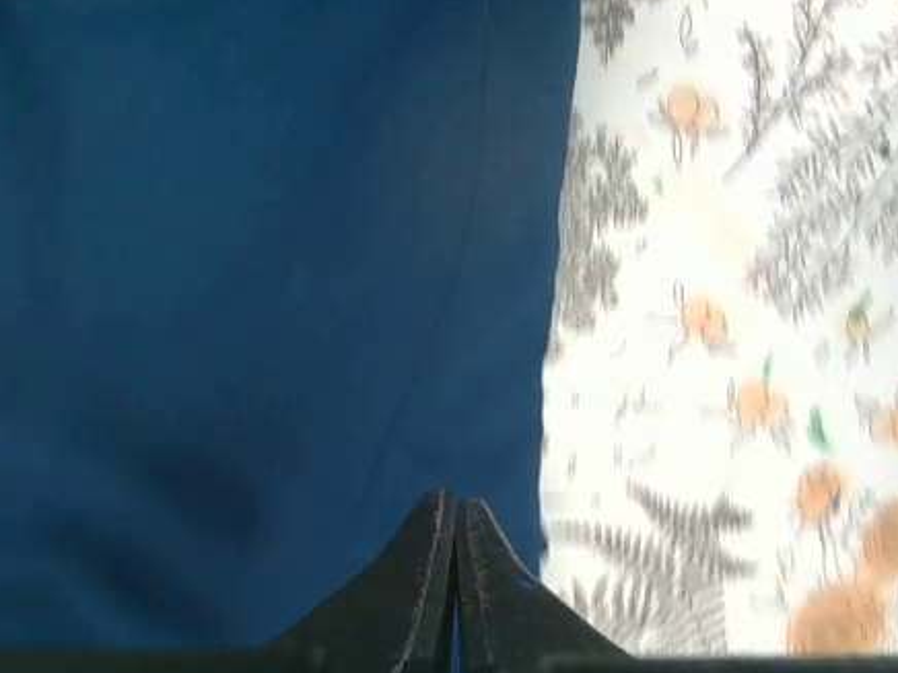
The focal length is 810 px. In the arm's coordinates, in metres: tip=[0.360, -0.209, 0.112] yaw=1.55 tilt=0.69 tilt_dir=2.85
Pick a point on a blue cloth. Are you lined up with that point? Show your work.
Blue cloth: at (186, 192)
Going straight down, the gripper lands at: (393, 415)
Error right in the picture: about -0.053 m
Error up in the picture: about 0.063 m
Picture right, in the arm's axes = (cos(yaw), sin(yaw)) = (cos(1.55), sin(1.55)) = (0.021, 1.000)
Picture up, in the arm's axes = (-sin(yaw), cos(yaw)) = (-1.000, 0.021)
Move = error right * picture right + error up * picture up = -0.053 * (0.021, 1.000) + 0.063 * (-1.000, 0.021) = (-0.064, -0.052) m
Goal = tip + move = (0.360, -0.209) + (-0.064, -0.052) = (0.296, -0.261) m
Distance to move = sqrt((-0.064)^2 + (-0.052)^2) = 0.082 m
Lined up (within 0.02 m)? 0.082 >= 0.02, so no
